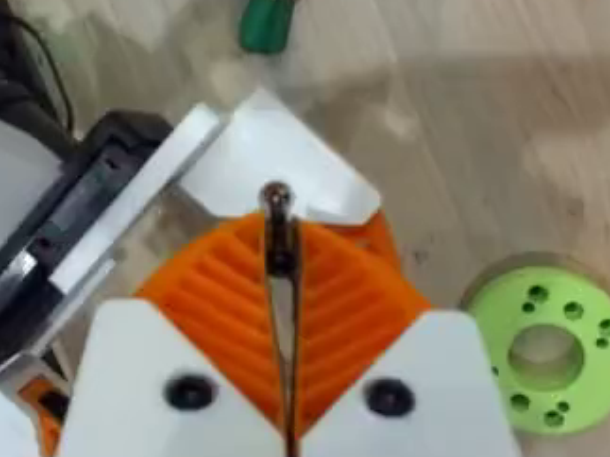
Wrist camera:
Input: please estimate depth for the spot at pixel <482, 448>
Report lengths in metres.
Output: 0.110m
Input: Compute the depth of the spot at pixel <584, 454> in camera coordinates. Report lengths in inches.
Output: 15.6in
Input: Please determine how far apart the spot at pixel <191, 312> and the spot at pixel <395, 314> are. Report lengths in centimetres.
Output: 4.2cm
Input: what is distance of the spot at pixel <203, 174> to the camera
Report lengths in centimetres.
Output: 21.4cm
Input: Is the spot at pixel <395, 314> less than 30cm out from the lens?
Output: Yes
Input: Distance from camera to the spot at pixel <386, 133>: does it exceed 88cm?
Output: No
